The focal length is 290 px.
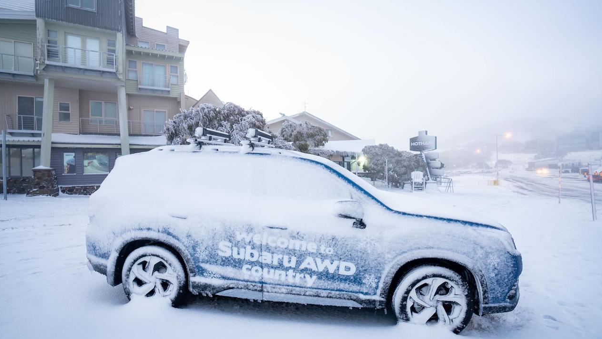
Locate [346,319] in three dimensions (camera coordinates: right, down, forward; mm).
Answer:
(482, 1586, 3024)

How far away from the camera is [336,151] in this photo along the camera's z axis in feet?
84.0

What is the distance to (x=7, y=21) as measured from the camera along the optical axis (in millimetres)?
16640

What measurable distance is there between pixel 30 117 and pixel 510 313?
24104 millimetres

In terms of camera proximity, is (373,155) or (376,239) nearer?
(376,239)

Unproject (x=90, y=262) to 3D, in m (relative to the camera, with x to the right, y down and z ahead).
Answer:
(-2.36, 1.04, 3.20)

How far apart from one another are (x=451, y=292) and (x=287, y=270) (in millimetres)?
1585

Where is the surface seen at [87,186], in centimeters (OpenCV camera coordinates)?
(-1236, 97, 1657)

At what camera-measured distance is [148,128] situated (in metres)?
20.5

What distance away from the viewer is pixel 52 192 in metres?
14.8

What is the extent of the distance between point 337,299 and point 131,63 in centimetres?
2272

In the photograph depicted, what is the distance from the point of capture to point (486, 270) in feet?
8.76

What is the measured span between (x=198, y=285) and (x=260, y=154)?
4.95 feet

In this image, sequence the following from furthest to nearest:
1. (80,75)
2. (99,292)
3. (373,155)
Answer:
(373,155) → (80,75) → (99,292)

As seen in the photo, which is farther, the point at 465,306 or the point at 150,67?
the point at 150,67

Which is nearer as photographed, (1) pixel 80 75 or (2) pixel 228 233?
(2) pixel 228 233

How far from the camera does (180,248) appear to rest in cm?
294

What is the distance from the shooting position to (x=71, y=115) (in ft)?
59.7

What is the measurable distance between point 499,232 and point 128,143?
19627 millimetres

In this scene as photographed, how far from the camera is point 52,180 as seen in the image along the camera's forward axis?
48.5 feet

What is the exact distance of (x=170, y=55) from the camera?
20.1m

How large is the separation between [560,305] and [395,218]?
8.21 ft

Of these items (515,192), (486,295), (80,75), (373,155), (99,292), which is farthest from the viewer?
(373,155)
